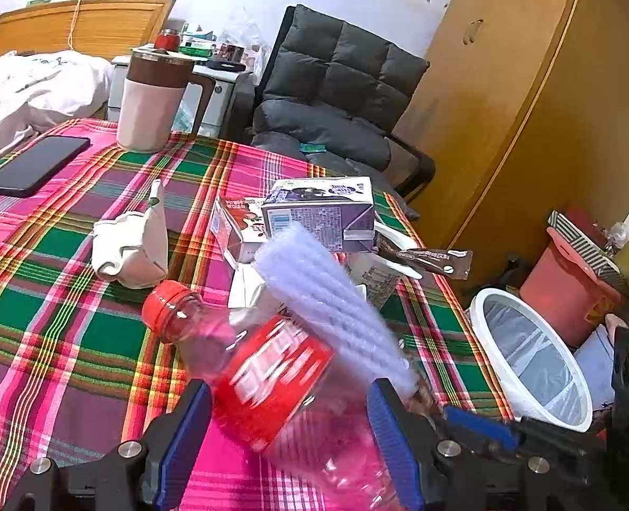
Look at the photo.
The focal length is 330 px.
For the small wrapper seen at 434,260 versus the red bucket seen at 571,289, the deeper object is the red bucket.
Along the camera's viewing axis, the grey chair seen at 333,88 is 33.2 inches out.
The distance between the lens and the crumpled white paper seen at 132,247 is 6.6 inches.
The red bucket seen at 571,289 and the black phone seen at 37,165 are 37.9 inches apart.
